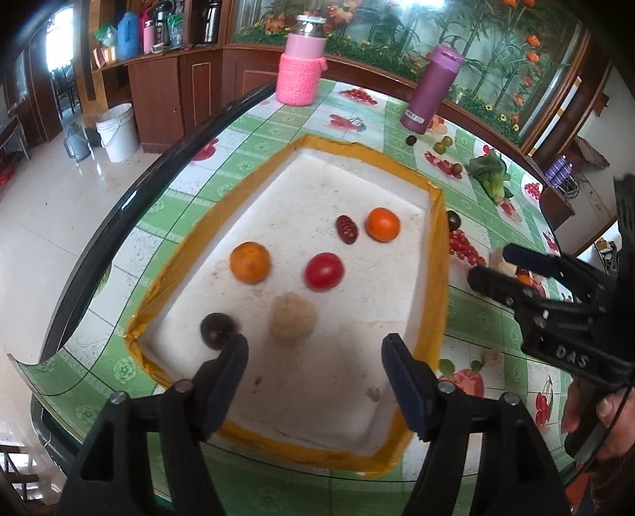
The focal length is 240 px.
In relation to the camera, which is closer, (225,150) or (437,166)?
(225,150)

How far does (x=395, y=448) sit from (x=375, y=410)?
0.05m

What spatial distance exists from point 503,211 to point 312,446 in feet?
1.67

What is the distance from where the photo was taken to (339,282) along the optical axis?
0.20 m

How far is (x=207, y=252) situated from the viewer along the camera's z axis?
0.19m

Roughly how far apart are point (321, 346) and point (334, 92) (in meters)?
0.56

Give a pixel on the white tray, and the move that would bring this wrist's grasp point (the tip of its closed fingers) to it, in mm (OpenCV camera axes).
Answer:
(435, 206), offset (140, -111, 117)

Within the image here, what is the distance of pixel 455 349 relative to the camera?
20.2 centimetres

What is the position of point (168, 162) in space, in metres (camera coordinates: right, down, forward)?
(-0.176, -0.134, 0.234)

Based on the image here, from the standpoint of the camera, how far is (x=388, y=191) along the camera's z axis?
0.936ft

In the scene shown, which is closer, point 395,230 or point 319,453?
point 319,453

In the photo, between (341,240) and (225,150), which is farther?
(225,150)

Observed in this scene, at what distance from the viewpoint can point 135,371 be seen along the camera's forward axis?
0.14 meters

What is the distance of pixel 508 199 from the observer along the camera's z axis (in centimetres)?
41.5

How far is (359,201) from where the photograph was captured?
0.27 meters

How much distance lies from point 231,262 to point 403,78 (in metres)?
1.28

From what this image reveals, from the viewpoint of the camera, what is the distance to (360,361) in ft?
0.58

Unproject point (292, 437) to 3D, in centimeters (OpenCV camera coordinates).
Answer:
(-1.4, 11.0, 13.7)
